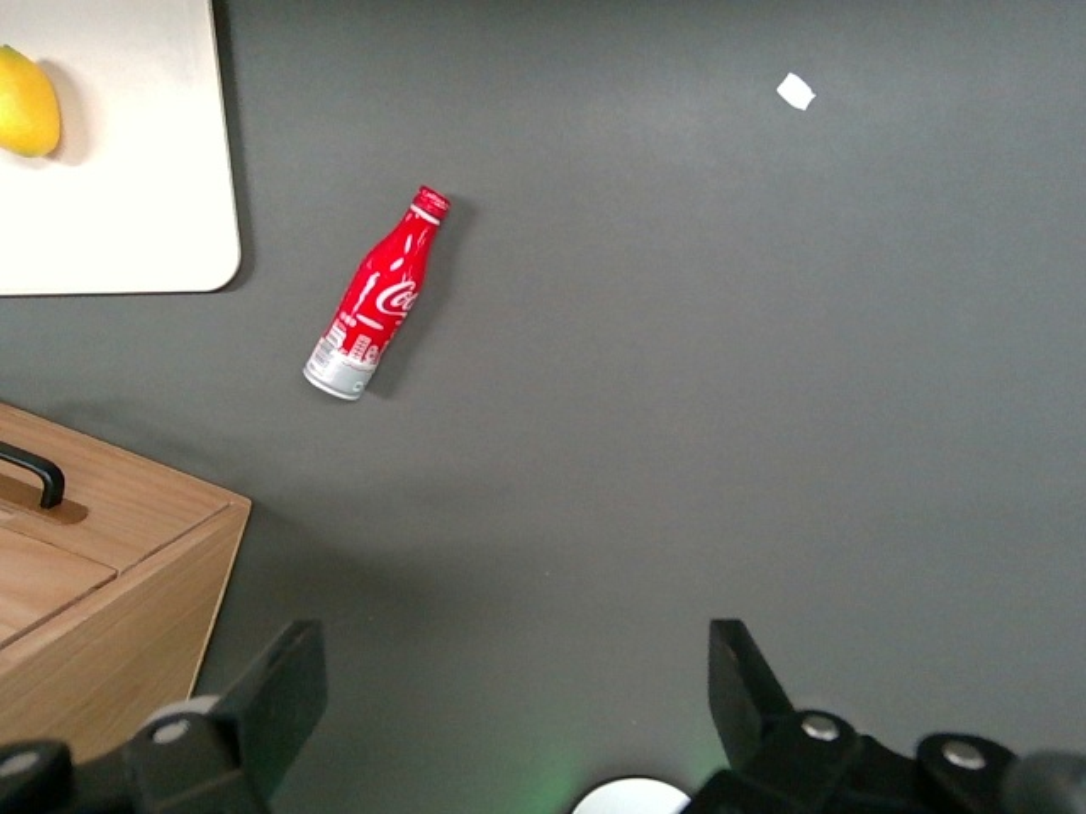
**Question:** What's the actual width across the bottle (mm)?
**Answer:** 51

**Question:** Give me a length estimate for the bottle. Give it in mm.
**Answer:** 189

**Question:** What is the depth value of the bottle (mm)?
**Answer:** 526

